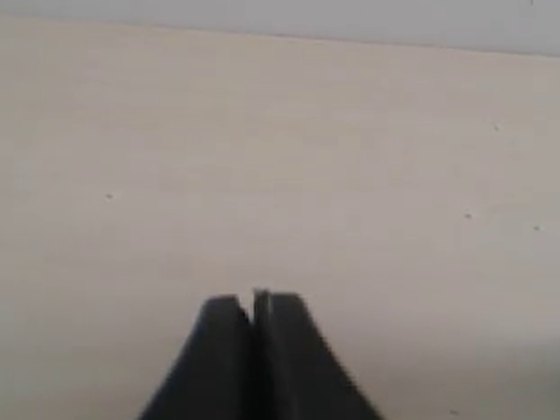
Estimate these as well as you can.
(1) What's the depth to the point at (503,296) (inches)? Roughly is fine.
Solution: Somewhere near 18 in.
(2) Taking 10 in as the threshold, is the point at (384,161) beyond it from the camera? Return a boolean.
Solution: true
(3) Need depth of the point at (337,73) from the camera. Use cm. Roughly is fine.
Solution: Somewhere near 63 cm.
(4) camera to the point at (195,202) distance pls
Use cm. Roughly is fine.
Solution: The depth is 49 cm.
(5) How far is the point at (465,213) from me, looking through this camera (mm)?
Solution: It's about 506 mm away.
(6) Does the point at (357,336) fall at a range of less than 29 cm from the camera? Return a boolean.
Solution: false
